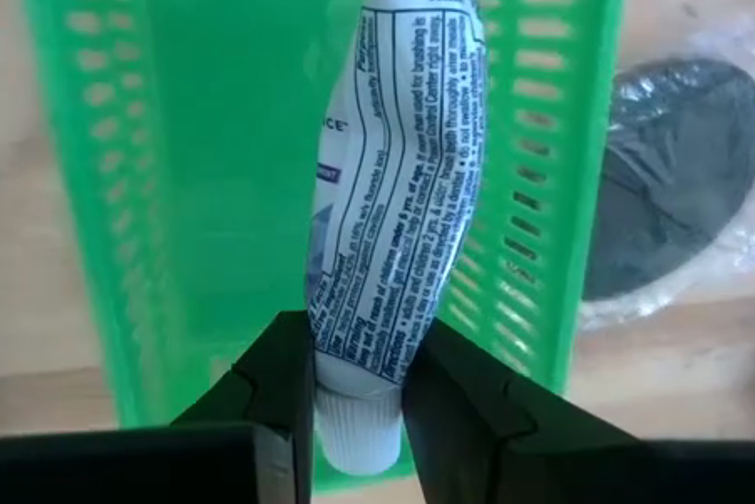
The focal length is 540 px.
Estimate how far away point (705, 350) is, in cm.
23.4
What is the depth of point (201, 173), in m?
0.166
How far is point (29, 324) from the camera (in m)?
0.177
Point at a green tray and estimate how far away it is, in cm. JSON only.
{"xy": [193, 14], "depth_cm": 14.9}
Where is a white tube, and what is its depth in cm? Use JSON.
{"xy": [405, 114], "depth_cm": 7.8}
